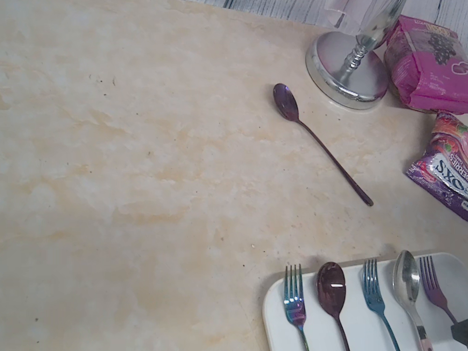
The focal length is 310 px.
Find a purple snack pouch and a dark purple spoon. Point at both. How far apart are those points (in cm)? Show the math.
Purple snack pouch: pixel (432, 75), depth ≈ 48.1 cm
Dark purple spoon: pixel (286, 102), depth ≈ 42.9 cm
Gap across the image ≈ 24.1 cm
Depth gap = 48.1 − 42.9 = 5.2 cm
Total distance = √(gap across the image² + depth gap²) = √(24.1² + 5.2²) = 24.7 cm
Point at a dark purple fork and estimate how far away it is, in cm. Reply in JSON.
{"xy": [426, 262], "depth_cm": 39.6}
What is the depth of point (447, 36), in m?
0.528
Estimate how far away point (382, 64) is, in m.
0.525
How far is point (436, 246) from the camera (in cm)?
42.6
